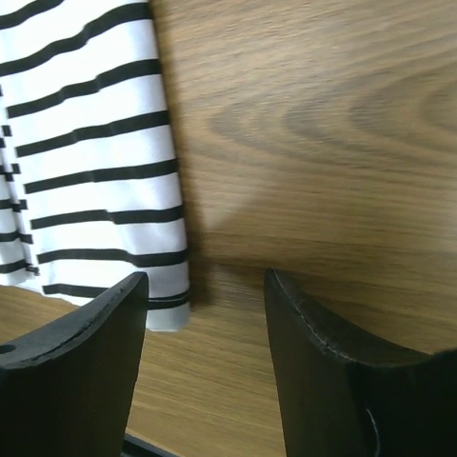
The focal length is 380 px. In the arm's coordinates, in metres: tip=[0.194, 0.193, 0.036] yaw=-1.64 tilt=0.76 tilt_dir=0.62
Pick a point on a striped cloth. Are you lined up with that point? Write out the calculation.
Striped cloth: pixel (44, 164)
Where the gripper would land if it went straight down: (223, 267)
Offset right in the picture ~ -0.092 m
Offset up in the picture ~ 0.040 m
Picture right, in the arm's axes = (cos(yaw), sin(yaw)) = (cos(-1.64), sin(-1.64)) = (-0.069, -0.998)
Picture up, in the arm's axes = (-sin(yaw), cos(yaw)) = (0.998, -0.069)
Move = offset right * picture right + offset up * picture up = -0.092 * (-0.069, -0.998) + 0.040 * (0.998, -0.069) = (0.046, 0.089) m
Target = tip + move = (0.194, 0.193) + (0.046, 0.089) = (0.240, 0.282) m
Distance to move = sqrt(0.046**2 + 0.089**2) = 0.100 m
Lined up (within 0.02 m)? 0.100 >= 0.02, so no
